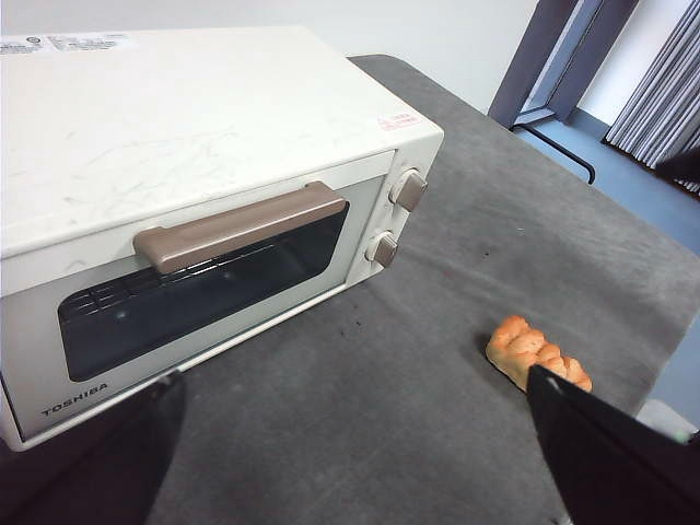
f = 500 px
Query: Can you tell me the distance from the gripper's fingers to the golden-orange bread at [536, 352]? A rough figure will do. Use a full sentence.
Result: From the fingertips, the distance to the golden-orange bread at [536, 352] comes to 43 cm.
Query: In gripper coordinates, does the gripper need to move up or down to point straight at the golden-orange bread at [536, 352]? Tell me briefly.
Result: You'd move down.
